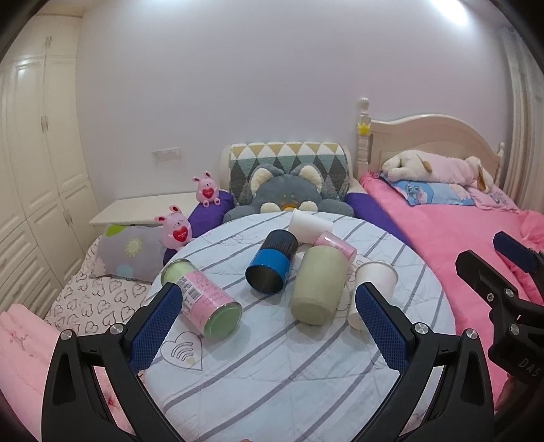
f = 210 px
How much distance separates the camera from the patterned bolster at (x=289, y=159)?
1.090 m or so.
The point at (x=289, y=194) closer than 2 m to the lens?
Yes
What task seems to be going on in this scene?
A gripper seems to be approaching a table to pick up or arrange the cylindrical objects on it.
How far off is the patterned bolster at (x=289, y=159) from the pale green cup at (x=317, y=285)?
It's about 0.930 m.
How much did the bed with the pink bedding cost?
Can't tell from the photo.
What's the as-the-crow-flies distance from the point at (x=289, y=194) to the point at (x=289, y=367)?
They're about 0.838 m apart.
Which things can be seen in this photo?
Round table, cylindrical objects, beds, plush toys, pillows, white cabinets, curtain, black gripper parts.
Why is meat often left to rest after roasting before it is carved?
Resting helps the meat hold on to its juices when it is cut.
